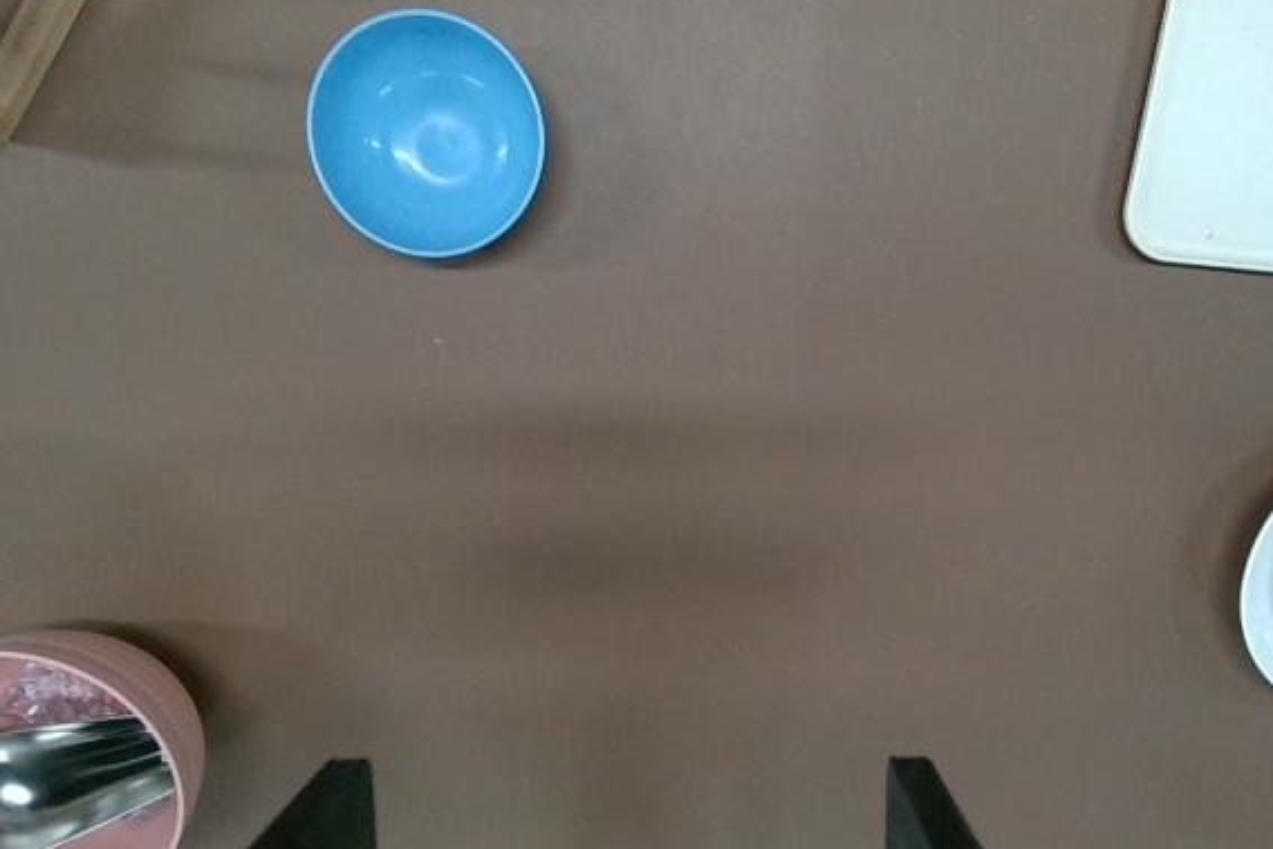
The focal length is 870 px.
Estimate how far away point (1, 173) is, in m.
0.538
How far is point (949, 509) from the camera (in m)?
0.614
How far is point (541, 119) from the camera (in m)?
0.498
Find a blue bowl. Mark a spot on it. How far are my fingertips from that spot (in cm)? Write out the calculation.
Where the fingertips would meet: at (634, 774), depth ≈ 16.4 cm
Blue bowl: at (424, 113), depth ≈ 52.5 cm
Forward = object depth − fingertip depth = 52.5 − 16.4 = 36.1 cm
Right of the fingertips ≈ -15.0 cm
Down from the fingertips ≈ -26.5 cm
Distance = √(forward² + right² + down²) = √(36.1² + (-15.0)² + (-26.5)²) = 47.2 cm
